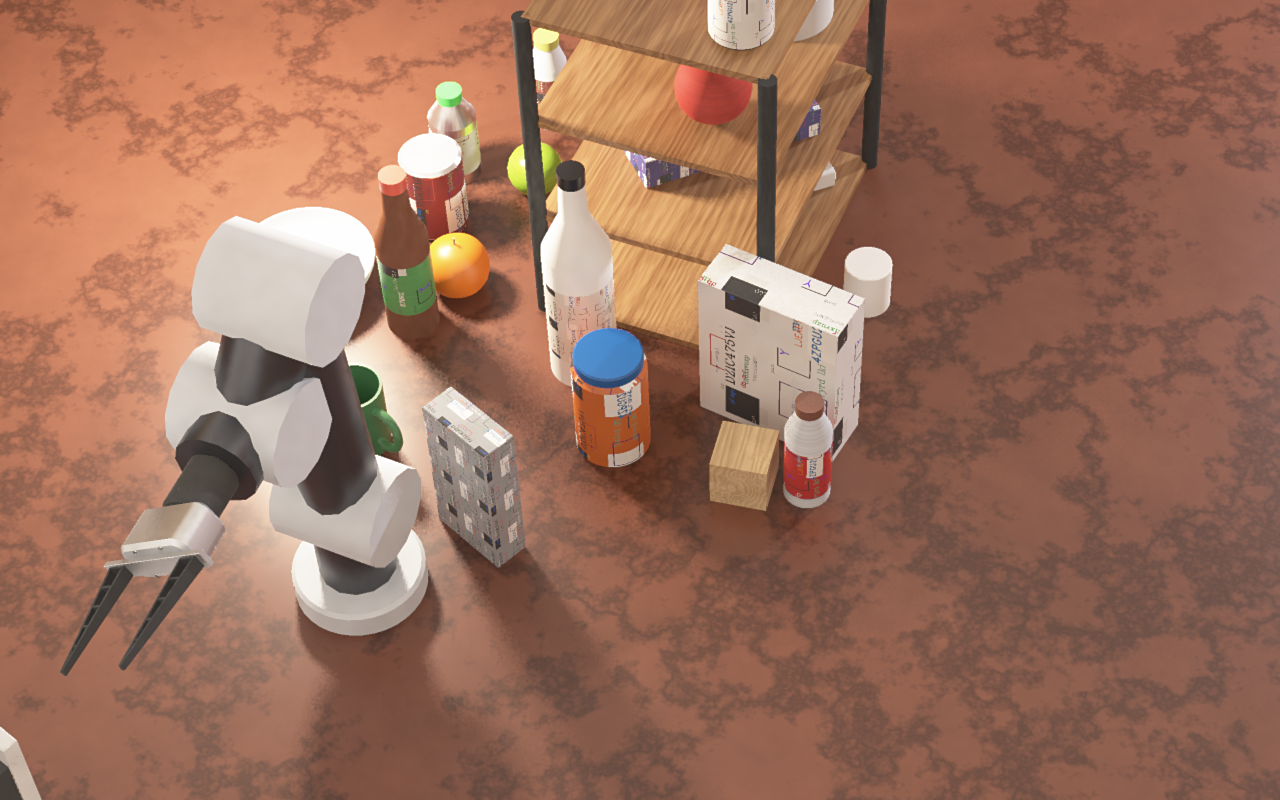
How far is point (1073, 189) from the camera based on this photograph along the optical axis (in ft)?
9.501

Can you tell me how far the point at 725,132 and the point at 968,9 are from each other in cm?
68.2

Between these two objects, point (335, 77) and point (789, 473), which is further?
point (335, 77)

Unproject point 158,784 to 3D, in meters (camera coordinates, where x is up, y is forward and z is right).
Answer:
(-0.379, 2.399, -0.475)

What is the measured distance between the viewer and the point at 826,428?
8.272 feet

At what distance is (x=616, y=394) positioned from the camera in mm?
2544

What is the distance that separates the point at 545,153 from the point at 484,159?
0.112 m

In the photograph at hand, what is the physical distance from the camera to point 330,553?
2451 millimetres

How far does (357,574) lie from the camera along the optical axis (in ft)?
8.114

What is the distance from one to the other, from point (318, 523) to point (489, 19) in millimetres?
958

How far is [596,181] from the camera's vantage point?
8.912 feet

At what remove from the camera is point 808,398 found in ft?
8.223

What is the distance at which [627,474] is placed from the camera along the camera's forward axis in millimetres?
2635

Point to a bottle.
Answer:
(807, 452)

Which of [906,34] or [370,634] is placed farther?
[906,34]

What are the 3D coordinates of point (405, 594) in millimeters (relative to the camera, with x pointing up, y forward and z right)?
(-200, 2497, -241)

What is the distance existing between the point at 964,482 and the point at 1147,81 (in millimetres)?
687

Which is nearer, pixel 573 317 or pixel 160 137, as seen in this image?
pixel 573 317
